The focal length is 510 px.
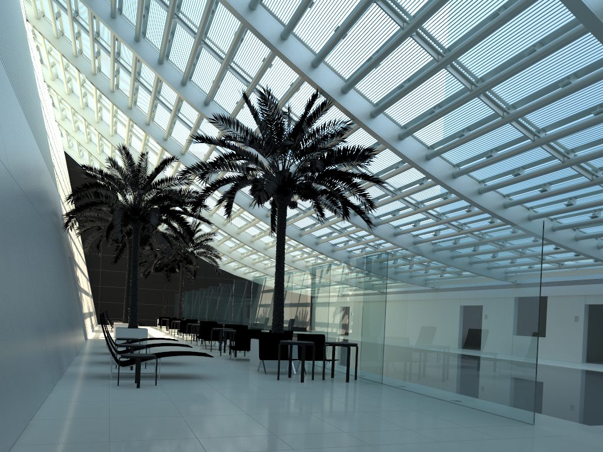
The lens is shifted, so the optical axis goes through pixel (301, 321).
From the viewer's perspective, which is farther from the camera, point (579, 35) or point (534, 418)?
point (579, 35)

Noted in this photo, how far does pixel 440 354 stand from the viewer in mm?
8533

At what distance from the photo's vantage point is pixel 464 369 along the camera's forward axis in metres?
7.96

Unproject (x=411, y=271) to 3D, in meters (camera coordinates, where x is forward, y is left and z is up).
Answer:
(9.45, -2.03, 0.92)

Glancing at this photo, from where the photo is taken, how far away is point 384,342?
10.3 metres

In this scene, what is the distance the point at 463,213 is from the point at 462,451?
506 inches

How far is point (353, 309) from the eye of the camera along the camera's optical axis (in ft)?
38.3

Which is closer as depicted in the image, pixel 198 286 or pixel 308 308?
pixel 308 308

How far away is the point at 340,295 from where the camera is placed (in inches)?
485

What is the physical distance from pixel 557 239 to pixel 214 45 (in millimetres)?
11720

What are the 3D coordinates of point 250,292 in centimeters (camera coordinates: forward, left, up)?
(2021, 201, 113)

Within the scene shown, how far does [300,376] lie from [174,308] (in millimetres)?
30101

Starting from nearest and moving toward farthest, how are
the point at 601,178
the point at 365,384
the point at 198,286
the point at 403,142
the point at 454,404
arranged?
the point at 454,404 → the point at 365,384 → the point at 601,178 → the point at 403,142 → the point at 198,286

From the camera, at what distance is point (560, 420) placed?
7.27m

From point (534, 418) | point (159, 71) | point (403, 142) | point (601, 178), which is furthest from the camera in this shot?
point (159, 71)

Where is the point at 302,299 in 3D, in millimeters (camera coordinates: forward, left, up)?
(14759, -25, 639)

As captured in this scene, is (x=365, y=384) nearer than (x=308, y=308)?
Yes

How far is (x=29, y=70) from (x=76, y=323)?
27.8 feet

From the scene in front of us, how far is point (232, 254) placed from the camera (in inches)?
1445

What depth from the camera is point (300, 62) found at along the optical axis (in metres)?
12.5

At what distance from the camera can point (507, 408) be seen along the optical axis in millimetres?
7065

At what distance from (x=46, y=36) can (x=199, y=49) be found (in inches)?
398

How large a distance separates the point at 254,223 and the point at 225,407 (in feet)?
69.3
